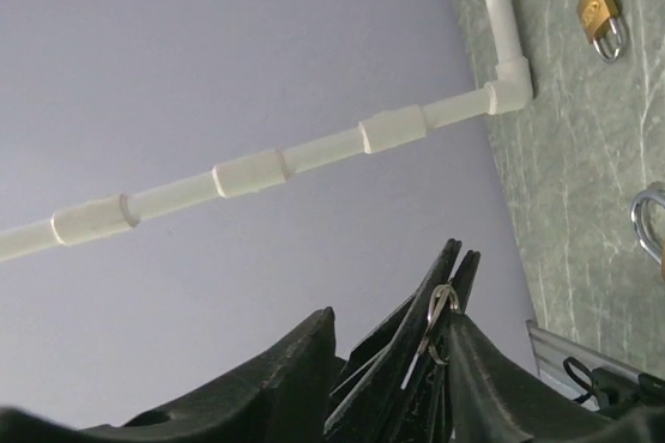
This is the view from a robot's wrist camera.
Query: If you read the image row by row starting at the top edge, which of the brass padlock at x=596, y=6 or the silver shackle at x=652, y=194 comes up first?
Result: The brass padlock.
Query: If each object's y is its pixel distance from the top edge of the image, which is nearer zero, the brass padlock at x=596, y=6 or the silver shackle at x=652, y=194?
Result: The brass padlock.
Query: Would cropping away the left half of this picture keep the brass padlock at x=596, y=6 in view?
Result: Yes.
